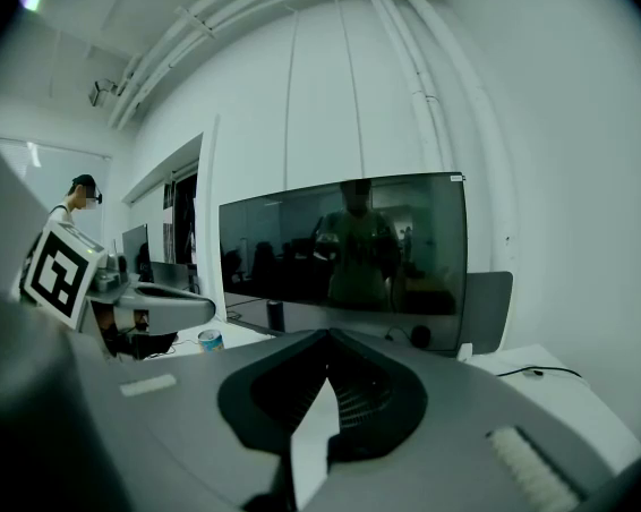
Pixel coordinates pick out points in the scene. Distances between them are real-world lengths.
Measured point to point, point (x=436, y=213) and point (x=180, y=197) are 1832 mm apart.
Measured from the camera, the farther of point (x=254, y=257) and point (x=180, y=197) is point (x=180, y=197).
Point (x=299, y=198) is at a depth of 355 mm.
From the viewpoint of this photo, point (x=323, y=304) is 362 mm away.
Point (x=436, y=213) has a depth from the camera of 258 mm.
Relative to the camera, point (x=171, y=216) sits at a depth of 1230 mm.
Point (x=271, y=165) sits 636 mm from the camera.
